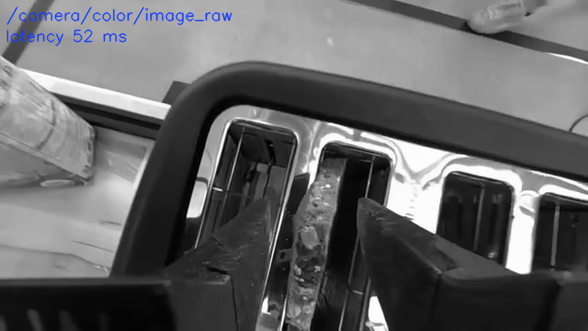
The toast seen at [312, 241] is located 23 mm from the end effector's fingertips.
